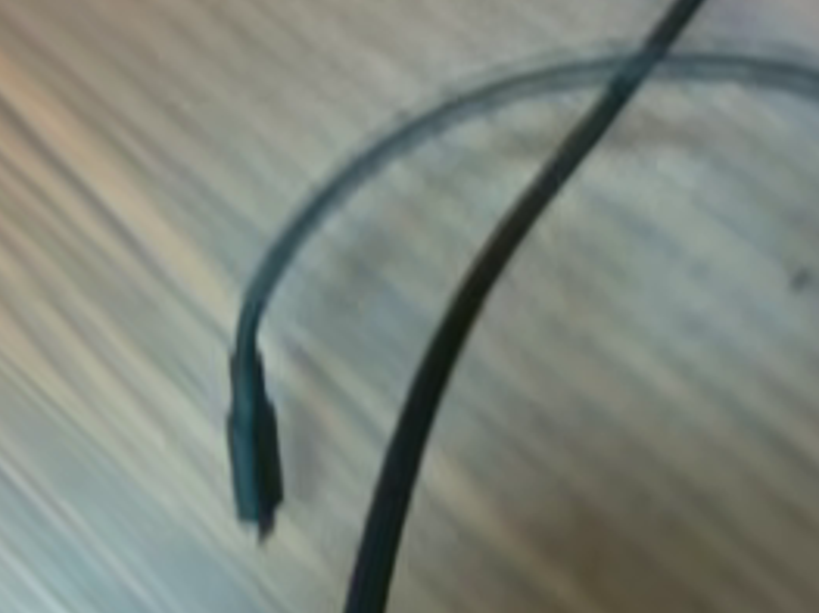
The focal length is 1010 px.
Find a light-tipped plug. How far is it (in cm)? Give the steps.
Position in the image: (250, 418)
Opposite edges: (244, 363), (263, 536)
Size in the image = sqrt((263 - 244)^2 + (536 - 363)^2) = 174 px
Real size: about 4.0 cm
Distance = focal length * real size / size in the image = 1010 * 4.0 / 174 = 23.2 cm
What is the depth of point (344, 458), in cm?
22.9
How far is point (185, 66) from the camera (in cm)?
22.2
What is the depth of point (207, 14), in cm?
21.9
